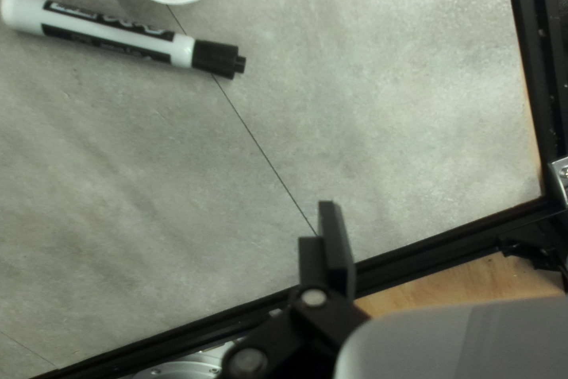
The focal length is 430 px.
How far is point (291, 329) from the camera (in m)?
0.104
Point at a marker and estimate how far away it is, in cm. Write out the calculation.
Position in the image: (126, 39)
Opposite edges: (118, 51), (126, 21)
Size in pixels = sqrt((126 - 118)**2 + (51 - 21)**2) = 31 px
Physical size ~ 1.5 cm
Distance = focal length * physical size / size in pixels = 430 * 1.5 / 31 = 20.8 cm
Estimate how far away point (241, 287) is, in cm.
34.0
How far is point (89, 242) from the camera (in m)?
0.303
